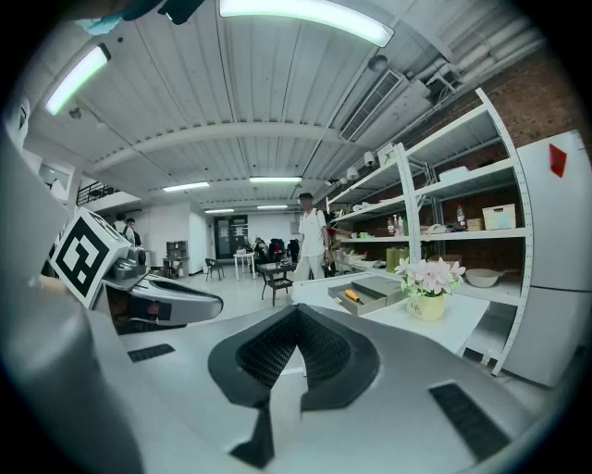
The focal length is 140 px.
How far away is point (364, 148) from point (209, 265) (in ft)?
16.977

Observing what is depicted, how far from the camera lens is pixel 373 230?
2560mm

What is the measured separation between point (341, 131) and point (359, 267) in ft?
7.335

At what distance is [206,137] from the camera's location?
1.624 metres

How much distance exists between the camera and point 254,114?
1.628 metres

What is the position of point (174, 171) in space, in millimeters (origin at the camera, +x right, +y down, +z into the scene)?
(-3030, -1608, 2617)

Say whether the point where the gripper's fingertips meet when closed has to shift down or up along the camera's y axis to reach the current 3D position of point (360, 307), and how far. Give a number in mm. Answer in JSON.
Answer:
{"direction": "down", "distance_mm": 189}

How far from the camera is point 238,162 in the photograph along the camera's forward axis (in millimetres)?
2851

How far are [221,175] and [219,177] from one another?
0.374 feet

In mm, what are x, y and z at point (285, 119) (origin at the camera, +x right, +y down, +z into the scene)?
(-184, -1817, 1804)

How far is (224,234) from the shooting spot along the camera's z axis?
18.135 feet

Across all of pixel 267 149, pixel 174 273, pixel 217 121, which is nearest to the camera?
pixel 217 121

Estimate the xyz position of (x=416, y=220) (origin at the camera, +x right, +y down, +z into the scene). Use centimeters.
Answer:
(113.9, -15.3, 109.6)

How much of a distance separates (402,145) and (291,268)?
2197 mm

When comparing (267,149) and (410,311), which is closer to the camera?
(410,311)

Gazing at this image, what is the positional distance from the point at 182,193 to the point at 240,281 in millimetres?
3576

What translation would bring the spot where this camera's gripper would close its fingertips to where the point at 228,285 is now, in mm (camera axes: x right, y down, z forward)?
(-1742, 1196, 3177)

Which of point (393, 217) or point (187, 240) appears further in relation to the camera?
point (187, 240)

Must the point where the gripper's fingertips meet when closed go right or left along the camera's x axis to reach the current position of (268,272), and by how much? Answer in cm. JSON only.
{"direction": "left", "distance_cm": 42.0}

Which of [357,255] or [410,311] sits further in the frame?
[357,255]

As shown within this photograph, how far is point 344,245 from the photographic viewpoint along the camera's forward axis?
3022mm

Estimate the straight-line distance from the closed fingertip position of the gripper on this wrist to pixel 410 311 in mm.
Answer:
501

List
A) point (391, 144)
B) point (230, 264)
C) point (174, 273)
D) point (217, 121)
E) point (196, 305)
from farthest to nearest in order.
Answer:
point (230, 264) > point (174, 273) > point (217, 121) > point (391, 144) > point (196, 305)

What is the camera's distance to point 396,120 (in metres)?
1.339

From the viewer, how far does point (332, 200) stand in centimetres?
284.6

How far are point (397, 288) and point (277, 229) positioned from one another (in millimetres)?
5211

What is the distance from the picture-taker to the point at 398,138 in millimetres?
1621
